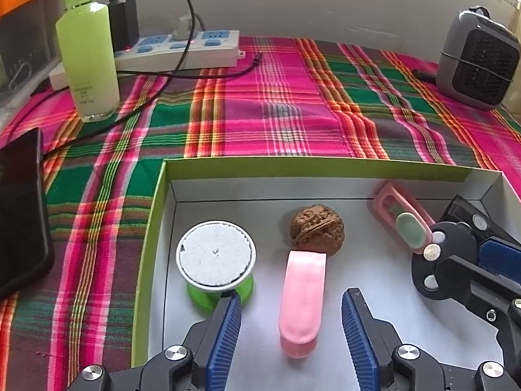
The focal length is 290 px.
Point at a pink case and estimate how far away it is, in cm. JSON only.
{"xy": [299, 318], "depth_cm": 11.5}
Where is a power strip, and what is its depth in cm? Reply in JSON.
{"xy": [213, 48], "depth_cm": 27.3}
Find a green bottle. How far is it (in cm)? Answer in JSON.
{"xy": [84, 38], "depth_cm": 15.6}
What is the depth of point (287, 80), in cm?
28.6
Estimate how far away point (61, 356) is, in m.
0.106
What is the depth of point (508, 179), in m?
0.241
